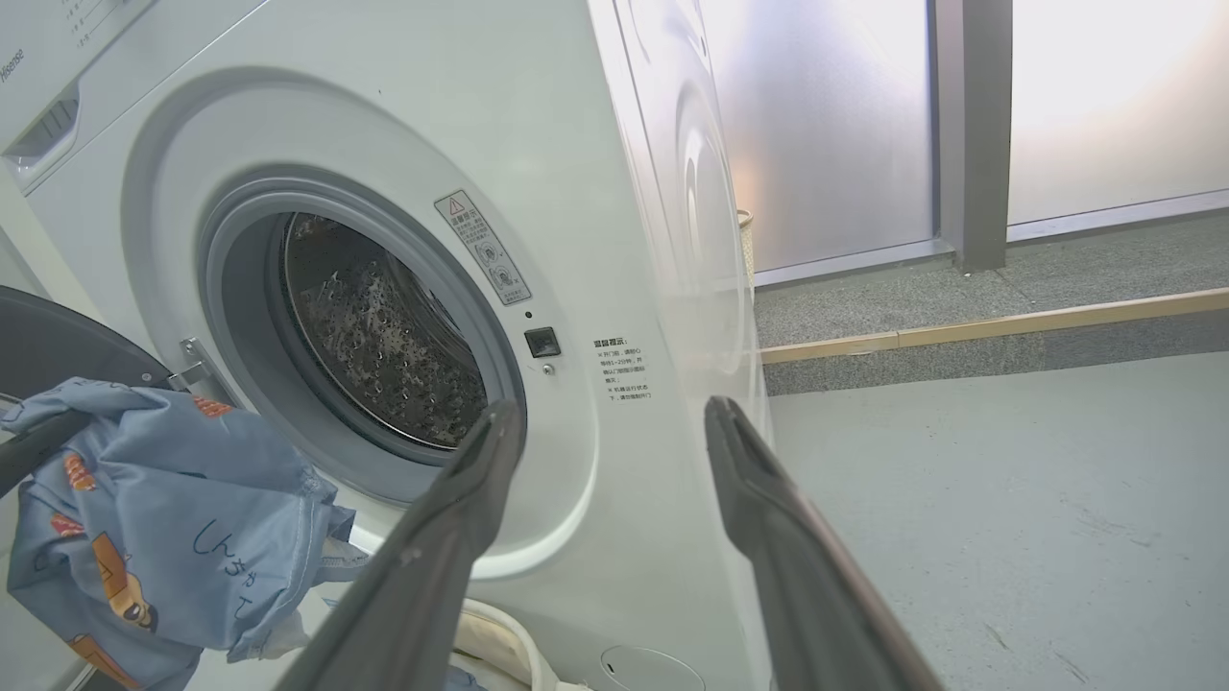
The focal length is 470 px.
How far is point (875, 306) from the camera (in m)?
0.89
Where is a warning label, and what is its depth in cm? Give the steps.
Pixel: (454, 207)
Edges: (448, 196), (521, 300)
Size in the image = √((521 - 448)² + (300 - 196)²) = 127 px
Real size ≈ 7.8 cm
Distance from the camera = focal length · real size / size in the image = 470 · 7.8 / 127 = 28.9 cm
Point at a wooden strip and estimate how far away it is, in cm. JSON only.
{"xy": [859, 344], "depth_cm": 81.4}
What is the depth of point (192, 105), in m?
0.30
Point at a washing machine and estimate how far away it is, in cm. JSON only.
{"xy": [381, 200], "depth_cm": 30.8}
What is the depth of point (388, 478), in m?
0.48
